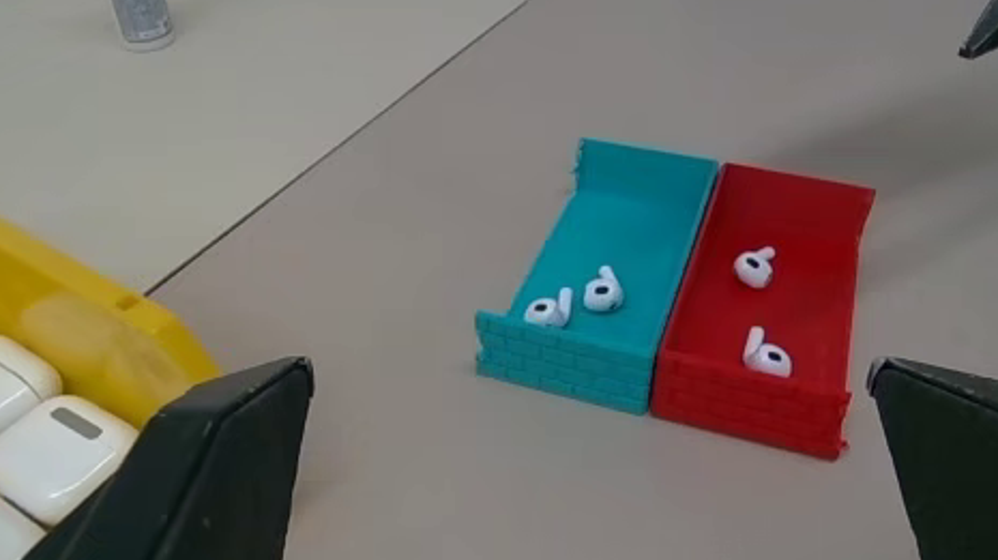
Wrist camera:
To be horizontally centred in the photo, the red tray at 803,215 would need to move left.
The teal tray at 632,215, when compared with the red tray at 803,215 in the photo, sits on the left.
